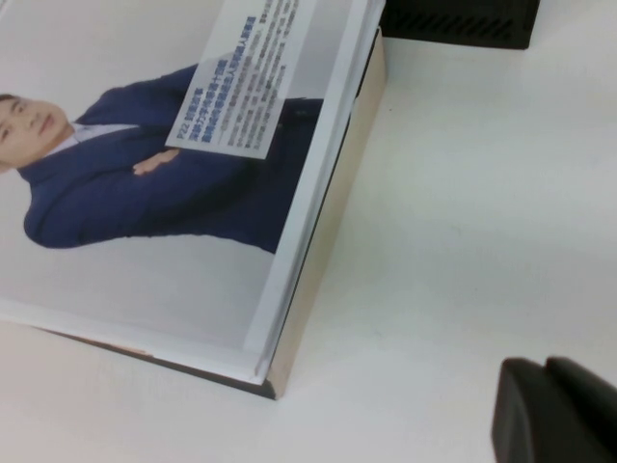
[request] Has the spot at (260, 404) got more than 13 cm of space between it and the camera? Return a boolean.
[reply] true
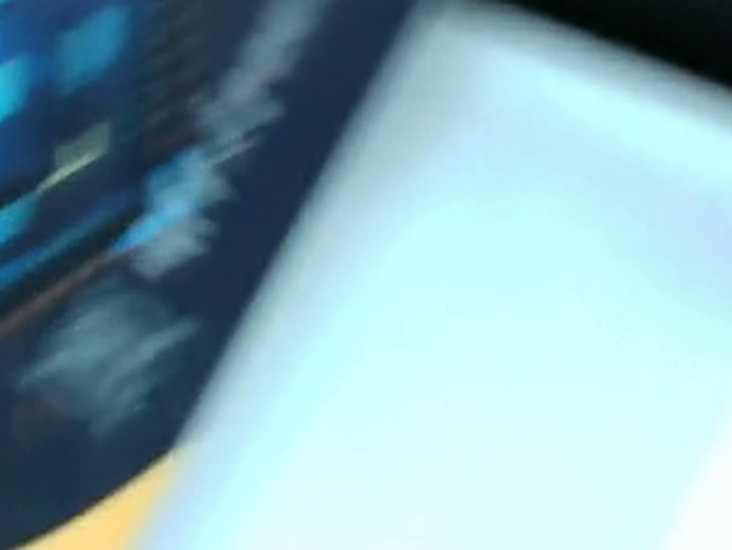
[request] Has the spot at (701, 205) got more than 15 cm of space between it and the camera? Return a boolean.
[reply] true
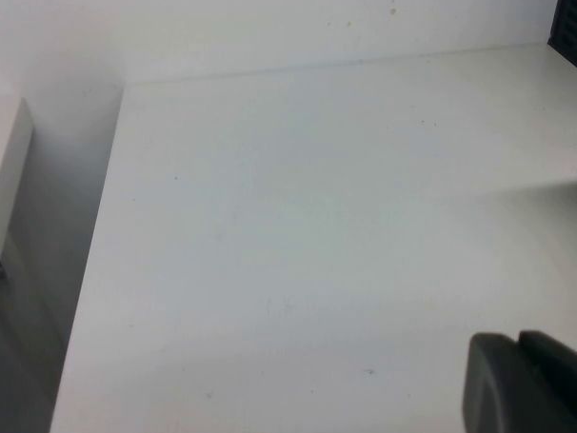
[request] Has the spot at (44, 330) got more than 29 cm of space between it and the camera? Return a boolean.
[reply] true
